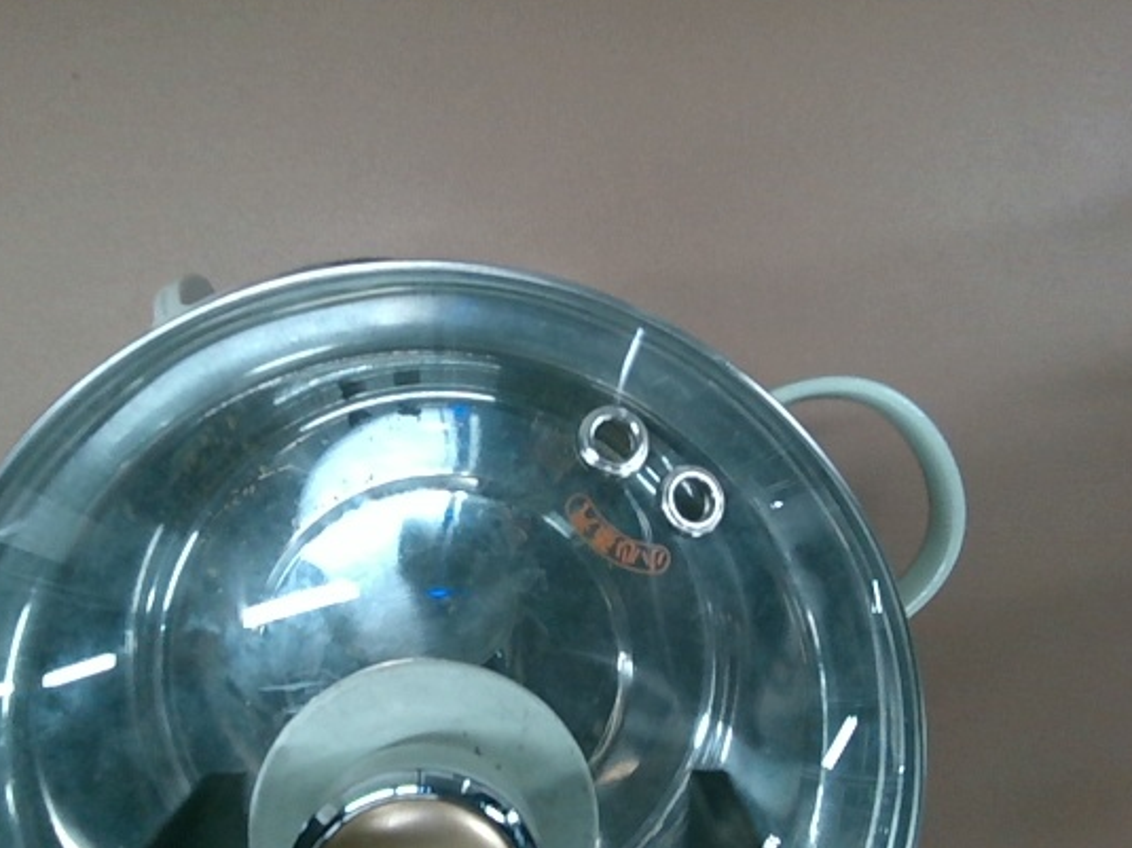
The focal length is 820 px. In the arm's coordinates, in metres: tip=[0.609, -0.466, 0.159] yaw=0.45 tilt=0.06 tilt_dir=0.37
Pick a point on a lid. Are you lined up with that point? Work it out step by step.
Lid: at (354, 466)
Where the gripper would land: (467, 794)
Gap right in the picture ≈ -0.026 m
Gap up in the picture ≈ 0.064 m
Picture right, in the arm's axes = (cos(yaw), sin(yaw)) = (cos(0.45), sin(0.45)) = (0.900, 0.435)
Picture up, in the arm's axes = (-sin(yaw), cos(yaw)) = (-0.435, 0.900)
Move = gap right · picture right + gap up · picture up = -0.026 · (0.900, 0.435) + 0.064 · (-0.435, 0.900) = (-0.051, 0.046) m
New position = tip + move = (0.609, -0.466) + (-0.051, 0.046) = (0.558, -0.420) m
Distance to move = √((-0.051)² + 0.046²) = 0.069 m
Lined up (within 0.02 m)? 0.069 ≥ 0.02, so no
